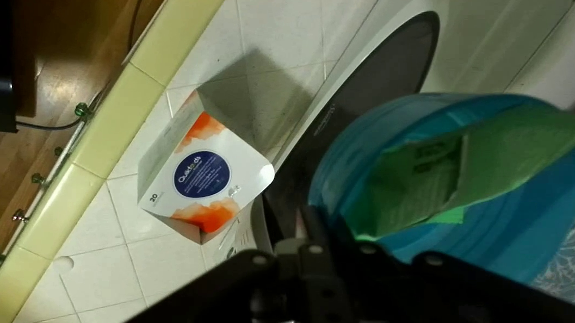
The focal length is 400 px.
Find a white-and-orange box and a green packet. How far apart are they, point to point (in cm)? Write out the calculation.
White-and-orange box: pixel (204, 171), depth ≈ 45.6 cm
Green packet: pixel (443, 173), depth ≈ 14.7 cm
Difference in the image plane ≈ 12.0 cm
Depth difference = 45.6 - 14.7 = 30.9 cm
Total distance = √(difference in the image plane² + depth difference²) = √(12.0² + 30.9²) = 33.1 cm
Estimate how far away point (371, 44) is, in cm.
46.8
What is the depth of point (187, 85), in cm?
52.5
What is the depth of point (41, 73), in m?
1.314
